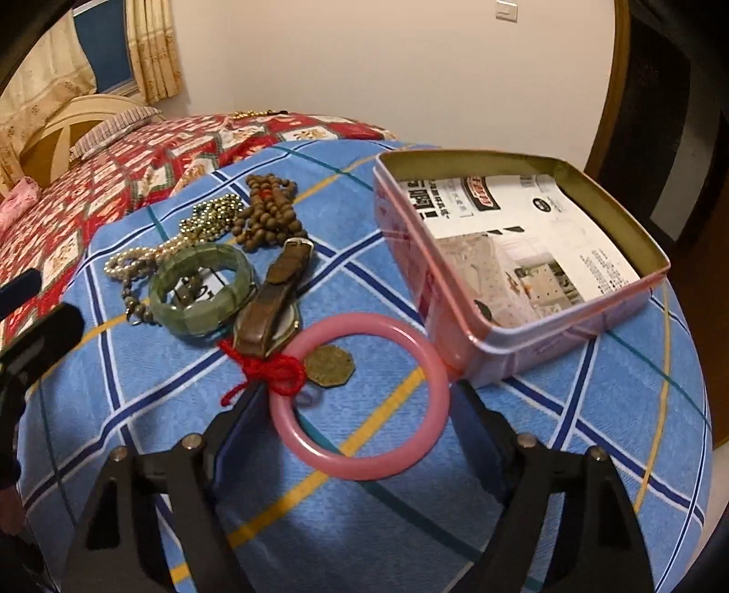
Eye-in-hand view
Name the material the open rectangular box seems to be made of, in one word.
Metal
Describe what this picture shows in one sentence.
A robot gripper reaches toward a pink ring on a blue checked cloth, beside a green bangle, beads, a brown-strapped watch and an open box holding printed paper, with a bed in the background.
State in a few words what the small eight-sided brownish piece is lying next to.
The pink ring and red string
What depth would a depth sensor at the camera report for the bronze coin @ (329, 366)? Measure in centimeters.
12.5 cm.
